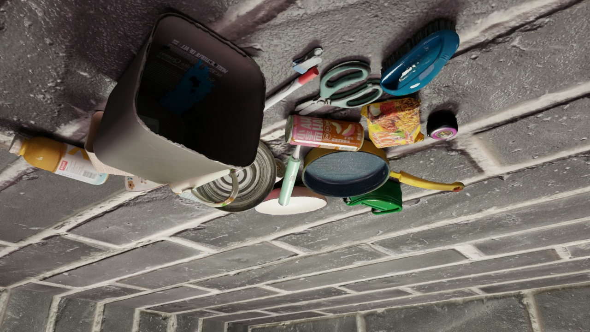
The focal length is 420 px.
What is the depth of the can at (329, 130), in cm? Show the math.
Opposite edges: (285, 128), (364, 137)
Real span across the line of sight ≈ 15.3 cm
Span in the image = sqrt((364 - 285)^2 + (137 - 128)^2) = 80 px
Distance = focal length * real span / span in the image = 420 * 15.3 / 80 = 80.3 cm
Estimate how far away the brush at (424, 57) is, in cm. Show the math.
Opposite edges: (382, 88), (454, 24)
Real span across the line of sight ≈ 14.8 cm
Span in the image = sqrt((454 - 382)^2 + (88 - 24)^2) = 96 px
Distance = focal length * real span / span in the image = 420 * 14.8 / 96 = 64.8 cm
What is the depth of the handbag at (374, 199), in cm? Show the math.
Opposite edges: (346, 204), (399, 183)
Real span across the line of sight ≈ 14.6 cm
Span in the image = sqrt((399 - 346)^2 + (204 - 183)^2) = 57 px
Distance = focal length * real span / span in the image = 420 * 14.6 / 57 = 107.6 cm
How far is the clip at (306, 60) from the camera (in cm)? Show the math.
Opposite edges: (292, 69), (323, 51)
Real span across the line of sight ≈ 5.7 cm
Span in the image = sqrt((323 - 292)^2 + (69 - 51)^2) = 36 px
Distance = focal length * real span / span in the image = 420 * 5.7 / 36 = 66.5 cm
